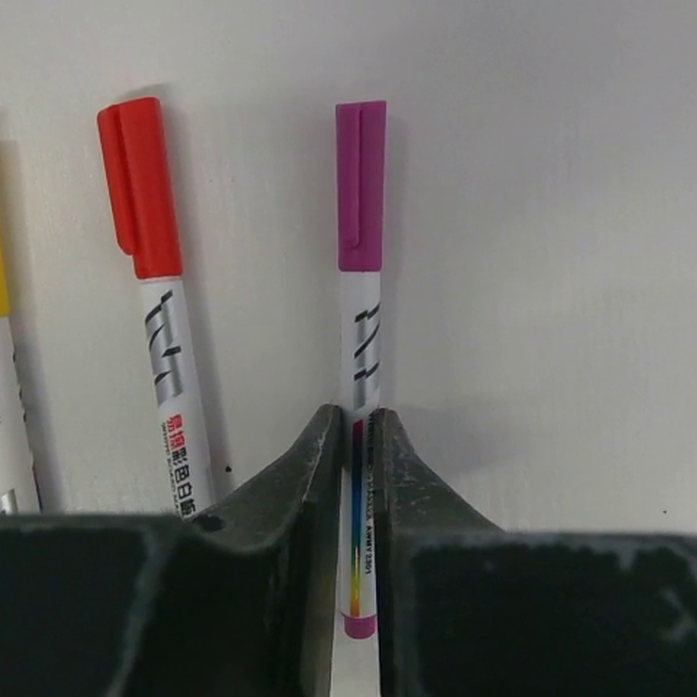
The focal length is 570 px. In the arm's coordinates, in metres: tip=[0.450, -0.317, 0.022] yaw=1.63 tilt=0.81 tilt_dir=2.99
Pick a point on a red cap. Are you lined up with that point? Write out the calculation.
Red cap: pixel (131, 124)
Where the gripper would land if lowered vertically: (385, 418)
Offset right in the picture ≈ -0.061 m
Offset up in the picture ≈ 0.073 m
Picture right, in the arm's axes = (cos(yaw), sin(yaw)) = (cos(1.63), sin(1.63)) = (-0.059, 0.998)
Picture up, in the arm's axes = (-sin(yaw), cos(yaw)) = (-0.998, -0.059)
Move = offset right × picture right + offset up × picture up = -0.061 × (-0.059, 0.998) + 0.073 × (-0.998, -0.059) = (-0.069, -0.065) m
Target = tip + move = (0.450, -0.317) + (-0.069, -0.065) = (0.381, -0.382) m
Length of the move = √((-0.069)² + (-0.065)²) = 0.095 m
Lined up (within 0.02 m)? 0.095 ≥ 0.02, so no
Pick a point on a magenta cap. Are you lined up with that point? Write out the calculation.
Magenta cap: pixel (360, 122)
Where the gripper would land if lowered vertically: (385, 418)
Offset right in the picture ≈ -0.009 m
Offset up in the picture ≈ 0.074 m
Picture right, in the arm's axes = (cos(yaw), sin(yaw)) = (cos(1.63), sin(1.63)) = (-0.059, 0.998)
Picture up, in the arm's axes = (-sin(yaw), cos(yaw)) = (-0.998, -0.059)
Move = offset right × picture right + offset up × picture up = -0.009 × (-0.059, 0.998) + 0.074 × (-0.998, -0.059) = (-0.073, -0.013) m
Target = tip + move = (0.450, -0.317) + (-0.073, -0.013) = (0.377, -0.330) m
Length of the move = √((-0.073)² + (-0.013)²) = 0.074 m
Lined up (within 0.02 m)? 0.074 ≥ 0.02, so no
